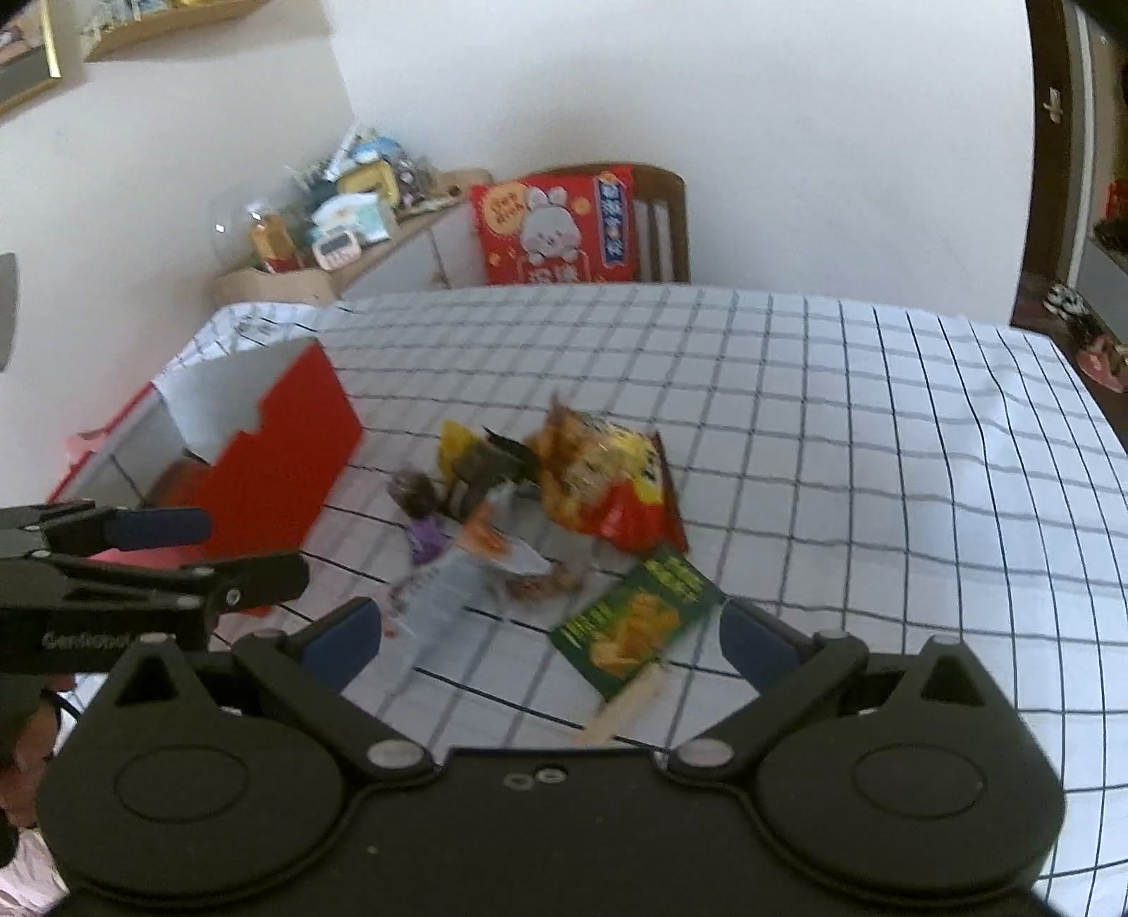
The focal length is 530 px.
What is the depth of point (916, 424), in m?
0.34
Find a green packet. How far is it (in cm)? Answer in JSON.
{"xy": [635, 621], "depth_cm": 26.6}
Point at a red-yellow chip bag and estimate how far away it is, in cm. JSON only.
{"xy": [600, 480], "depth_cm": 28.9}
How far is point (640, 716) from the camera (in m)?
0.24
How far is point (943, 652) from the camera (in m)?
0.07
